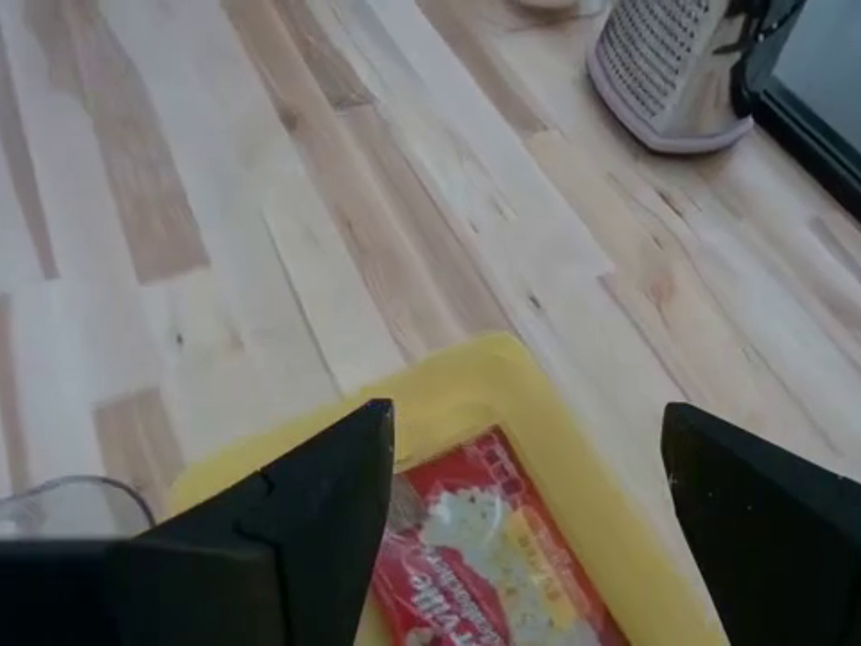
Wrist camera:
Query: Given the gripper's current pointing direction, how far ahead of the fingertips is the yellow container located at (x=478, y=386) (centimeters)?
Result: About 22.7cm
Query: What's the vertical misalignment between the gripper heading and the metal grater, seen in the wrist cam (centimeters)?
Result: 10.0cm up
Query: I'm aiming for the metal grater: left or right from here?
Result: Right
Query: I need to line up with the yellow container. How far sideways (centimeters)?
Result: 1.0cm left
Query: How far forward, along the gripper's axis, is the metal grater from the tips of the jaws (centimeters)?
Result: About 39.3cm
